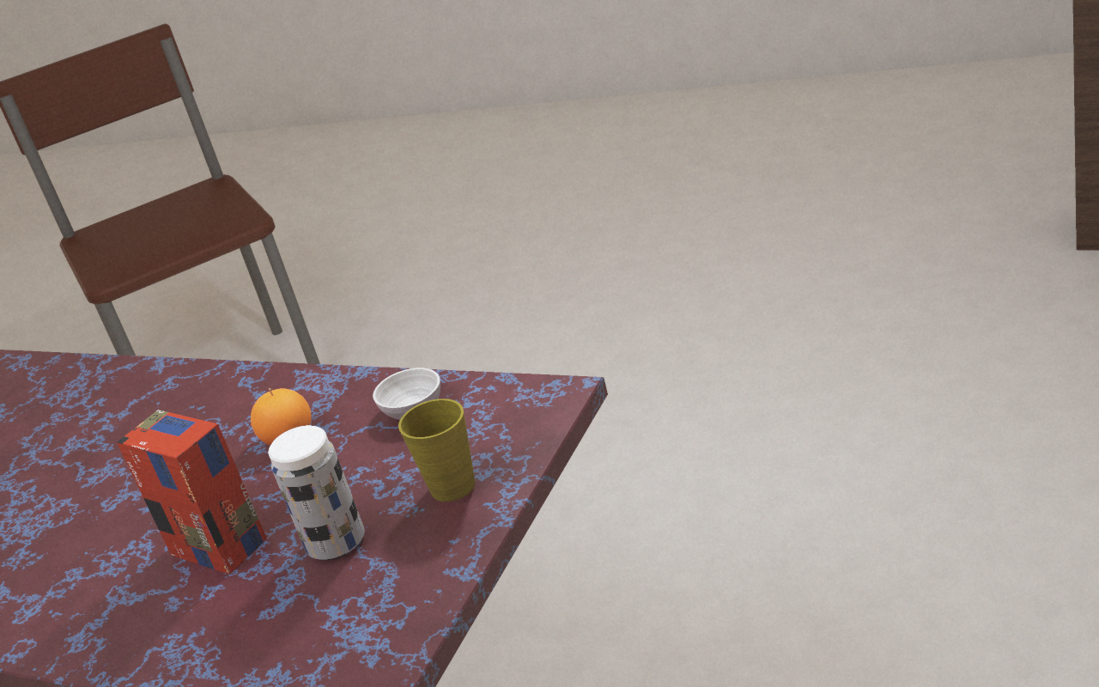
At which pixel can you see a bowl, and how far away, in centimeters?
[406, 391], 169.7 centimeters

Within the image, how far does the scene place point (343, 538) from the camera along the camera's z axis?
56.72 inches

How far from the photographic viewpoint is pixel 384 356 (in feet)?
10.76

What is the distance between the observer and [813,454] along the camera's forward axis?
2586mm

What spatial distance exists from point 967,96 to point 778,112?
54.8 cm

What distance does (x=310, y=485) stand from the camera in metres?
1.40

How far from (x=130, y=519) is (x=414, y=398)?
14.80 inches

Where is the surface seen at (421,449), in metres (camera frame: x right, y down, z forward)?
(-0.140, 0.116, 1.451)

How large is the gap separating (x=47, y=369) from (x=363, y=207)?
214.9 centimetres

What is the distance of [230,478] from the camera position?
145.5cm

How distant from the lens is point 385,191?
4.16 meters

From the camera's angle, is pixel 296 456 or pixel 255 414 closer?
pixel 296 456

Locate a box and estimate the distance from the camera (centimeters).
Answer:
(193, 490), 141.3 centimeters

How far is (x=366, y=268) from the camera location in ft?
12.21

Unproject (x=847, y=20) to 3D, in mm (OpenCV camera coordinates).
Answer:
(912, -991, 4053)

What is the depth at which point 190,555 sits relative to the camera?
4.917 feet

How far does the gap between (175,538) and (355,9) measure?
332.4 centimetres

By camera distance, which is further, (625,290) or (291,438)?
(625,290)

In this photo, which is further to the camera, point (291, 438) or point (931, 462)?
point (931, 462)
